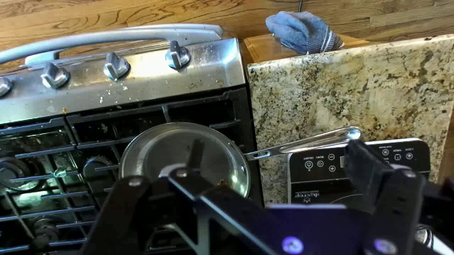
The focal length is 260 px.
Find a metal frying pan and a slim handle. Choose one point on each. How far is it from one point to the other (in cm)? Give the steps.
Metal frying pan: at (158, 149), depth ~ 53.9 cm
Slim handle: at (338, 136), depth ~ 45.0 cm
Difference across the image ~ 33.6 cm
Depth difference = 53.9 - 45.0 = 8.9 cm
Straight-line distance = sqrt(difference across the image**2 + depth difference**2) = sqrt(33.6**2 + 8.9**2) = 34.8 cm
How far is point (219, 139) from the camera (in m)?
0.523
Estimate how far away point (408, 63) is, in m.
0.514
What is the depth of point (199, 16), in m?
1.302
